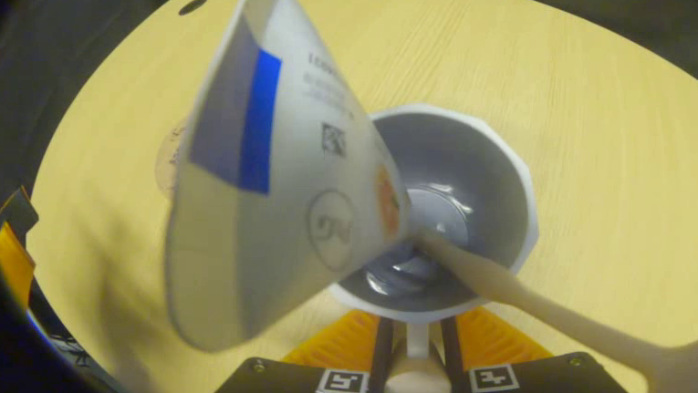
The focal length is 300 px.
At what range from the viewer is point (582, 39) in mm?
196

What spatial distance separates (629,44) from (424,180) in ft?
1.15

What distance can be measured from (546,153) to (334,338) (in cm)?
19.0

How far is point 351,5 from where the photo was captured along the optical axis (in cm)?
26.1

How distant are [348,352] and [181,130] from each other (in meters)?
0.25

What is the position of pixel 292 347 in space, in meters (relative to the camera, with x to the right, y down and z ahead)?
(-0.044, 0.116, 0.173)

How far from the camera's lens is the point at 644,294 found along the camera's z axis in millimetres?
122

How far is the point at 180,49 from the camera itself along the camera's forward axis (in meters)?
0.29

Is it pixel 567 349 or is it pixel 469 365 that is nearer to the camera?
pixel 469 365

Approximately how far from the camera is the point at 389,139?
0.12 metres

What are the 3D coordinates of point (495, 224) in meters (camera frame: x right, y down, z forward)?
(0.061, 0.015, 0.113)

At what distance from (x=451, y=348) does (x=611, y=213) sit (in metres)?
0.17

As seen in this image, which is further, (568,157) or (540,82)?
(540,82)

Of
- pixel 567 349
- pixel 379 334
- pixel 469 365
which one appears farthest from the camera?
pixel 567 349

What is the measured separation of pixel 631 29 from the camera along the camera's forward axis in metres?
0.19

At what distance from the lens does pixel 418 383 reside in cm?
7.2

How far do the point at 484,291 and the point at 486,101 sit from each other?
0.17 m

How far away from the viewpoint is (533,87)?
191 mm

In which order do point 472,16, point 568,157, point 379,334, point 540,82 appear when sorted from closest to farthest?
1. point 379,334
2. point 568,157
3. point 540,82
4. point 472,16

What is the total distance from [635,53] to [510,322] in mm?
365

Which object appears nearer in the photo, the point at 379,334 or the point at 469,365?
the point at 469,365

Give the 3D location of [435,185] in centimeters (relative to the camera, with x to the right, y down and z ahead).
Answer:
(4.5, -0.6, 14.9)

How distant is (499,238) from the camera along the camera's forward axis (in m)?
0.11
